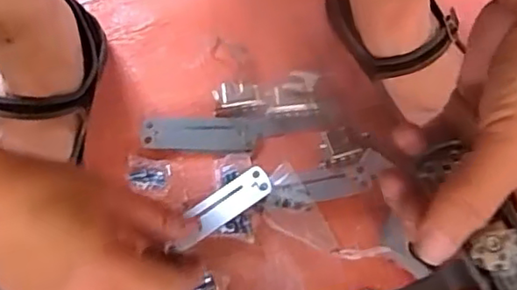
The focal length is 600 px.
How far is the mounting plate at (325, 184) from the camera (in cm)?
47.5
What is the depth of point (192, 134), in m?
0.504
